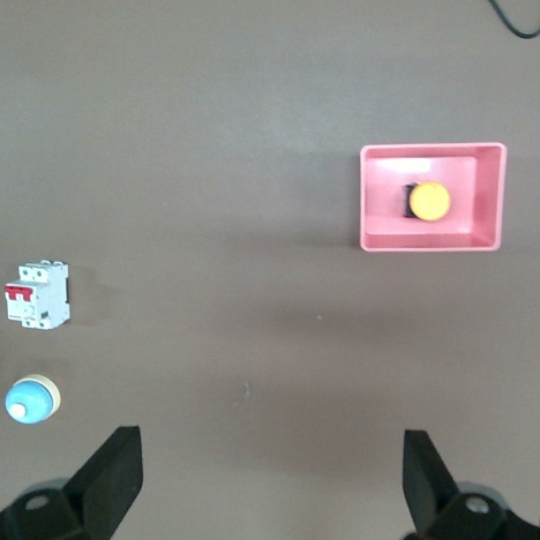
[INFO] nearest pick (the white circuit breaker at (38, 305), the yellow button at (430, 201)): The yellow button.
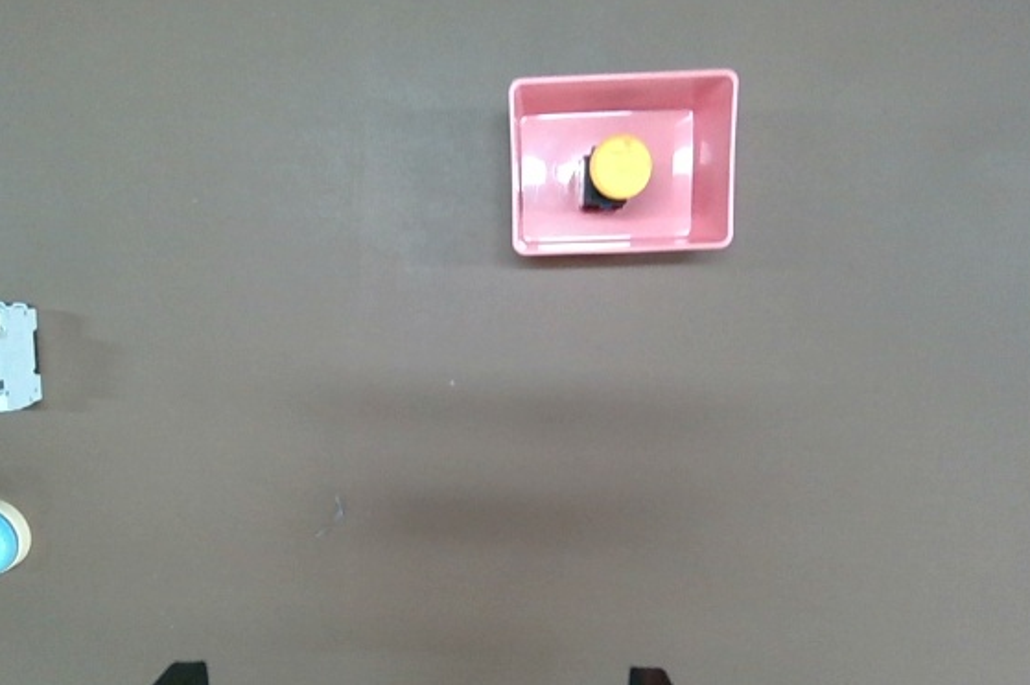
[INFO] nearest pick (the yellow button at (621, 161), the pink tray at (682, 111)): The yellow button.
